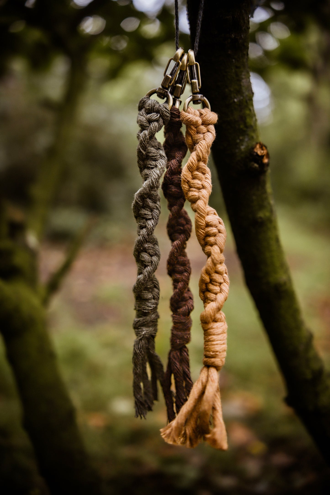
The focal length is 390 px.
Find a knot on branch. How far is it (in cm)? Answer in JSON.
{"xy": [259, 159], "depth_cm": 27.6}
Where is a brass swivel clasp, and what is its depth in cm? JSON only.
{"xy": [194, 83], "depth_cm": 24.3}
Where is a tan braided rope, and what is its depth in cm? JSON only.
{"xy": [209, 293], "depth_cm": 22.8}
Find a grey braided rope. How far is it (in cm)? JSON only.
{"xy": [147, 252], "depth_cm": 24.3}
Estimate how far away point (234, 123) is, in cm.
27.0
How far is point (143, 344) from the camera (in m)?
0.246
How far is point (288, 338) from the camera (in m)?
0.325
